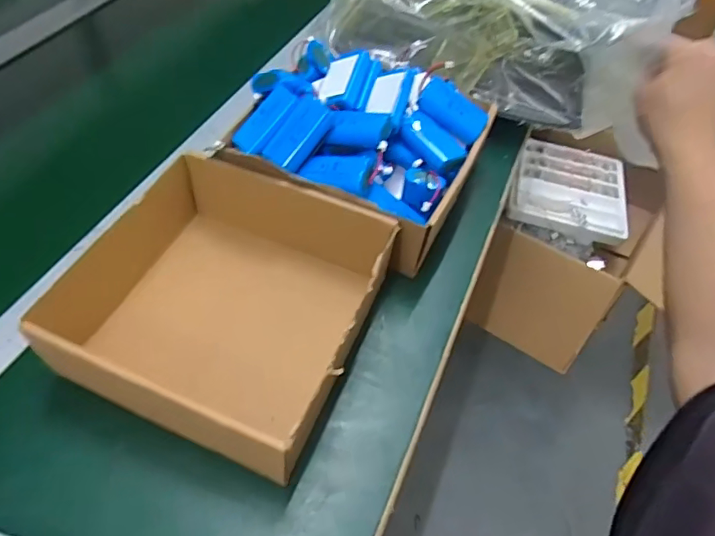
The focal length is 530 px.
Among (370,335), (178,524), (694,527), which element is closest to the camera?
(694,527)

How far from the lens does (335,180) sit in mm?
438

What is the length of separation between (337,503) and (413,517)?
74.0 centimetres

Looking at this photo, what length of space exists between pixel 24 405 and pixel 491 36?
0.548m

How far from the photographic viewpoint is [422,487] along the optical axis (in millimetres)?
1047

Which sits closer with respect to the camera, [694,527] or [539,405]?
[694,527]

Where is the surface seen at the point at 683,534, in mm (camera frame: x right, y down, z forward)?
(163, 133, 274)

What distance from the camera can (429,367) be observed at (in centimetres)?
42.4

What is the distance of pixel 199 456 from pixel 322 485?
87 millimetres

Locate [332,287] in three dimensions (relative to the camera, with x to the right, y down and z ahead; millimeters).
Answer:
(-21, 16, 434)

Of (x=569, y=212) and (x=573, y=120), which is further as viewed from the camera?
(x=569, y=212)

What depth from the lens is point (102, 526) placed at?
328 mm

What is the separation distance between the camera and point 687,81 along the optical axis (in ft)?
1.625

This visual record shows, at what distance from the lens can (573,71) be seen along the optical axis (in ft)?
1.908

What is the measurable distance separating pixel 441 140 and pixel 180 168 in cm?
23.4

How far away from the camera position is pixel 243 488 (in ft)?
1.146

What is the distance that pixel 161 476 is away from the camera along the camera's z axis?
13.65 inches

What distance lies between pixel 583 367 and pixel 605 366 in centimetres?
4.3

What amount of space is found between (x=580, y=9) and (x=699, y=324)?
1.155 ft

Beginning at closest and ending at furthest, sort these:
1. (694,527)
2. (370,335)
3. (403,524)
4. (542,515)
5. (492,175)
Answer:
1. (694,527)
2. (370,335)
3. (492,175)
4. (403,524)
5. (542,515)

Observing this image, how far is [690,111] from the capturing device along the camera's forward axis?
0.481 m

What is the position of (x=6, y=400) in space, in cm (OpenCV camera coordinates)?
(-25.5, 9.6, 36.8)

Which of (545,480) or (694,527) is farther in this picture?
(545,480)
